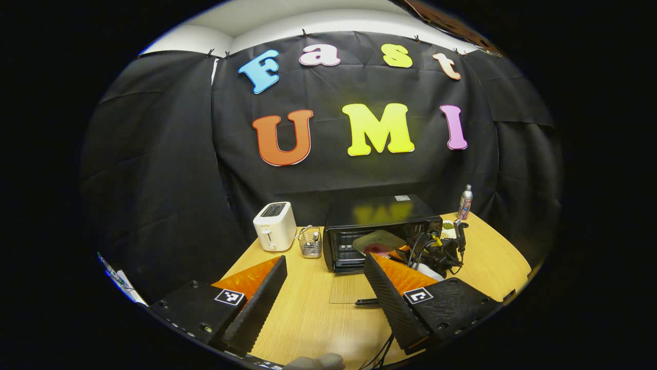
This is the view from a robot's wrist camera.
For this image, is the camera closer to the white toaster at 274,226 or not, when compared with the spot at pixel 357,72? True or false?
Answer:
True
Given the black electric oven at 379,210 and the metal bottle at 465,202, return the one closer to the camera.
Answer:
black electric oven
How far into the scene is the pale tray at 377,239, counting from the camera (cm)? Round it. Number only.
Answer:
51
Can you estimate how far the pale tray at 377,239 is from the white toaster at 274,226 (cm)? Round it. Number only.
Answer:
36
